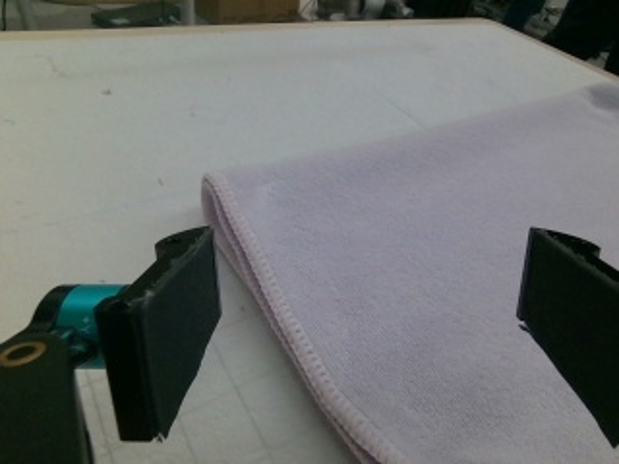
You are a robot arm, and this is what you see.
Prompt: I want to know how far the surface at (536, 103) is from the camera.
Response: 37.1 centimeters

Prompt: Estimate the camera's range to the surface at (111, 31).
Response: 34.5 centimeters

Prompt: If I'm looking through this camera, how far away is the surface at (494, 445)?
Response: 13.8 centimeters

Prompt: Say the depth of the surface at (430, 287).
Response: 18.7 centimeters

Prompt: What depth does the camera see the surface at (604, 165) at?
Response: 30.1 centimeters

